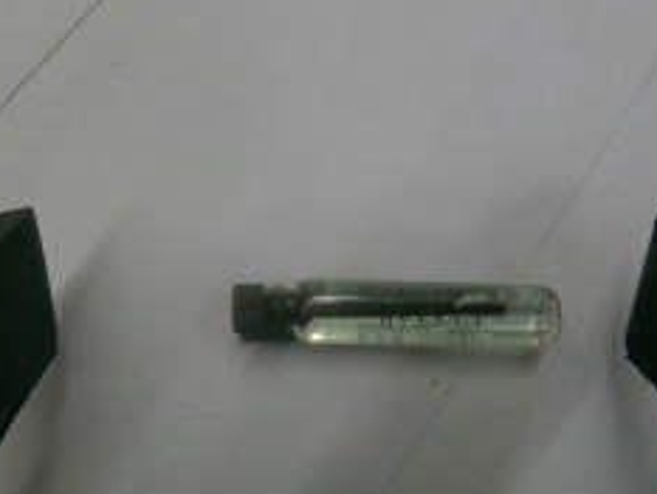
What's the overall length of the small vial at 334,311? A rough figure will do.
5 centimetres
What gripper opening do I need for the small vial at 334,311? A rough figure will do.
1 centimetre
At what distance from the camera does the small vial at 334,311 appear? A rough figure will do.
10 centimetres
